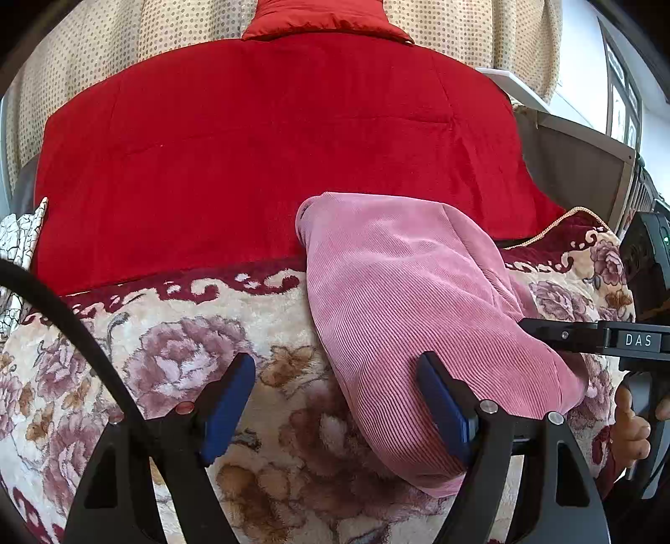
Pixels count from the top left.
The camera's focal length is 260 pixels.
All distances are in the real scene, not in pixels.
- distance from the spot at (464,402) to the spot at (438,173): 473mm
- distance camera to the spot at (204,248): 372mm
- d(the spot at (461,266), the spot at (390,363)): 104mm
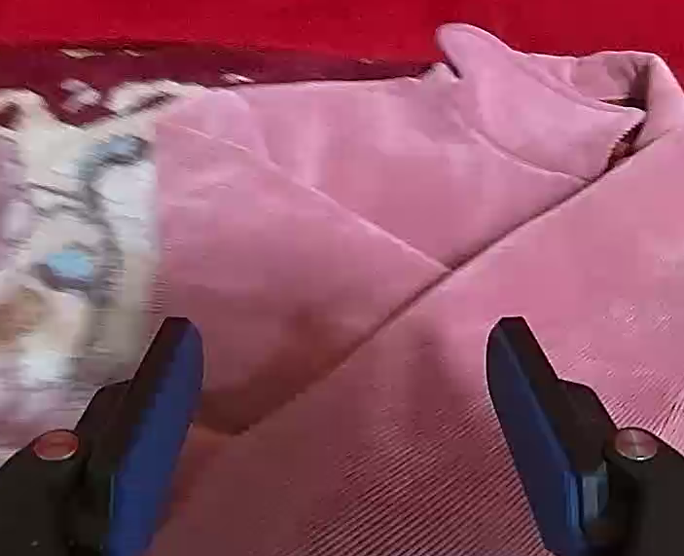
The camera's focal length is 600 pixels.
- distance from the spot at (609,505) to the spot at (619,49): 392mm
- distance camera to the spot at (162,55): 345mm
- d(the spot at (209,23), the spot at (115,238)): 198mm
